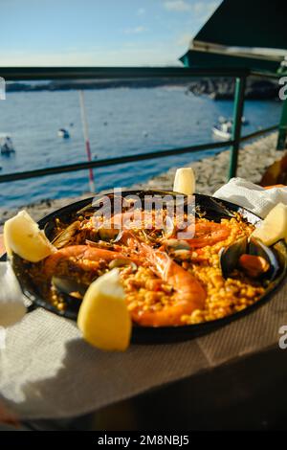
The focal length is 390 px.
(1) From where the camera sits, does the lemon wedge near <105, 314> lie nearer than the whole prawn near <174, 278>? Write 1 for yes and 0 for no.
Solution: 1
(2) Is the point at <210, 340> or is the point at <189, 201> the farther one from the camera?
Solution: The point at <189, 201>
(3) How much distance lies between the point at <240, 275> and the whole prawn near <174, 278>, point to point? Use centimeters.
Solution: 7.1 centimeters
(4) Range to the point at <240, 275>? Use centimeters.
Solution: 41.2 centimeters
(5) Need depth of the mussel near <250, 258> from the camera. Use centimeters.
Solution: 41.4 centimeters
